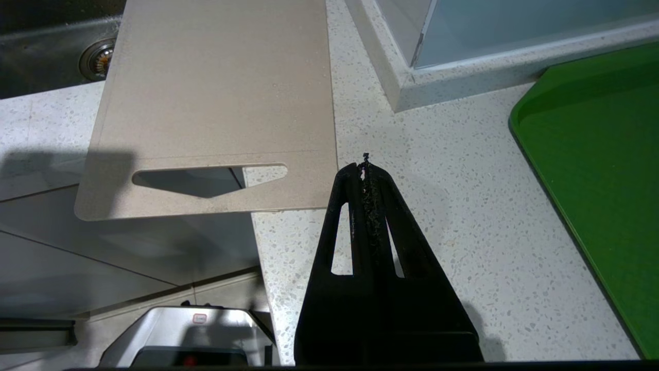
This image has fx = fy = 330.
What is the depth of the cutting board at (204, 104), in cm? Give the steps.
True size ~ 24.9 cm
Edge pixels: (98, 110), (331, 98)
Apparent size = sqrt((331 - 98)**2 + (110 - 98)**2) = 233 px
Depth = focal length * true size / apparent size = 330 * 24.9 / 233 = 35.3 cm
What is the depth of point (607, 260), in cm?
28.8
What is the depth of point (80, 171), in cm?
33.6
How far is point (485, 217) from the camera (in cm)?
30.7
